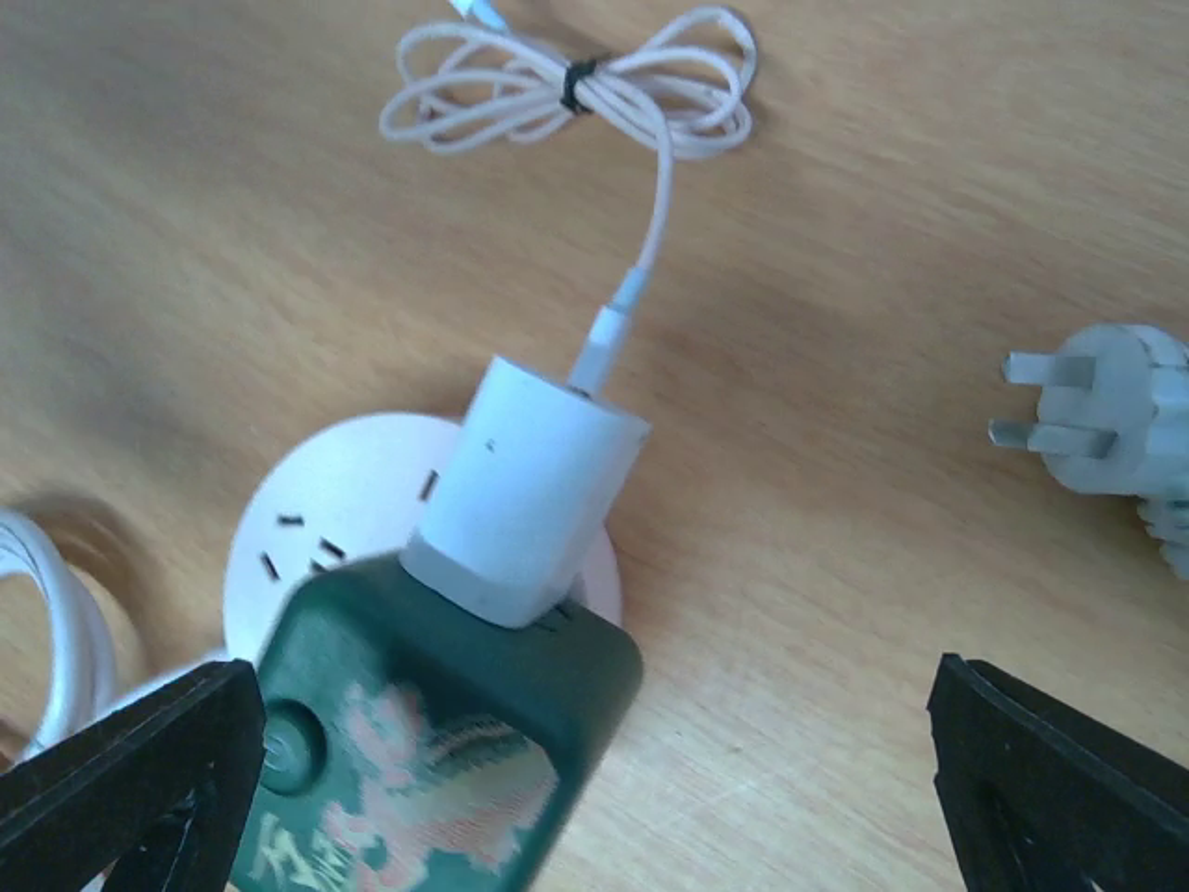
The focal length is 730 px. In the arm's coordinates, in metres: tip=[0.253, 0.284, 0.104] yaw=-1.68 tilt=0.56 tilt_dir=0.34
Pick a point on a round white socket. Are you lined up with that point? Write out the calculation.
Round white socket: pixel (344, 500)
Going straight down, the gripper lands at: (694, 590)
Error right in the image: about -0.082 m
Error up in the image: about 0.022 m
Image right, in the arm's axes = (cos(yaw), sin(yaw)) = (cos(-1.68), sin(-1.68)) = (-0.109, -0.994)
Image up, in the arm's axes = (-sin(yaw), cos(yaw)) = (0.994, -0.109)
Move = error right * image right + error up * image up = -0.082 * (-0.109, -0.994) + 0.022 * (0.994, -0.109) = (0.031, 0.079) m
Target = tip + move = (0.253, 0.284) + (0.031, 0.079) = (0.284, 0.363) m
Distance to move = sqrt(0.031^2 + 0.079^2) = 0.085 m
Lined up (within 0.02 m)? 0.085 >= 0.02, so no
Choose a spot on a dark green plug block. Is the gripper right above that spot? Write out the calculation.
Dark green plug block: pixel (435, 738)
Going straight down, the gripper lands at: (694, 590)
Error right in the image: about -0.026 m
Error up in the image: about -0.011 m
Image right, in the arm's axes = (cos(yaw), sin(yaw)) = (cos(-1.68), sin(-1.68)) = (-0.109, -0.994)
Image up, in the arm's axes = (-sin(yaw), cos(yaw)) = (0.994, -0.109)
Move = error right * image right + error up * image up = -0.026 * (-0.109, -0.994) + (-0.011) * (0.994, -0.109) = (-0.008, 0.027) m
Target = tip + move = (0.253, 0.284) + (-0.008, 0.027) = (0.245, 0.311) m
Distance to move = sqrt((-0.008)^2 + 0.027^2) = 0.028 m
Lined up (within 0.02 m)? 0.028 >= 0.02, so no
